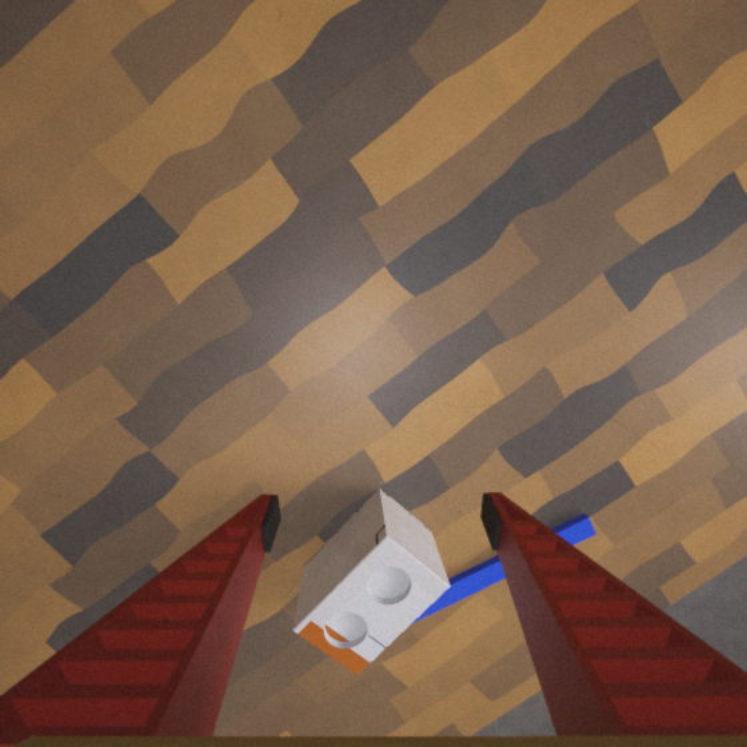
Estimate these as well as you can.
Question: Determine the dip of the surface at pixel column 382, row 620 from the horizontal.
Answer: Approx. 0 degrees

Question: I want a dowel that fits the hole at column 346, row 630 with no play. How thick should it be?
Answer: Approx. 21 millimeters

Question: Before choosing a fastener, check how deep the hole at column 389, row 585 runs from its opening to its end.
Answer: Approx. 4 millimeters

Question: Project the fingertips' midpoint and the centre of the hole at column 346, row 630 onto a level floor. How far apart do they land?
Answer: Approx. 89 millimeters

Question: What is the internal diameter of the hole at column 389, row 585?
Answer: Approx. 21 millimeters

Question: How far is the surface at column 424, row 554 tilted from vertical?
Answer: Approx. 0 degrees

